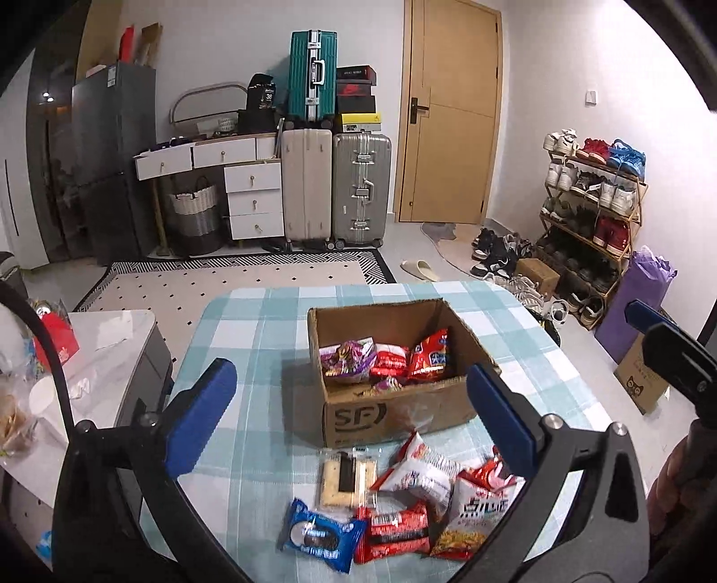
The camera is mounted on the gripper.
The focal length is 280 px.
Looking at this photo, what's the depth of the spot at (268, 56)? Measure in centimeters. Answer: 157.1 cm
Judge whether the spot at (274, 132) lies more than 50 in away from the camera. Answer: yes
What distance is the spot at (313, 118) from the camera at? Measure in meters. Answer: 1.681 m
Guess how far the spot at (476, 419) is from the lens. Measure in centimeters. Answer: 38.6 cm
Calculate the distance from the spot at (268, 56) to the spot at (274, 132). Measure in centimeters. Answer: 77.6 cm
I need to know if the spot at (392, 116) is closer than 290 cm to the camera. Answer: yes
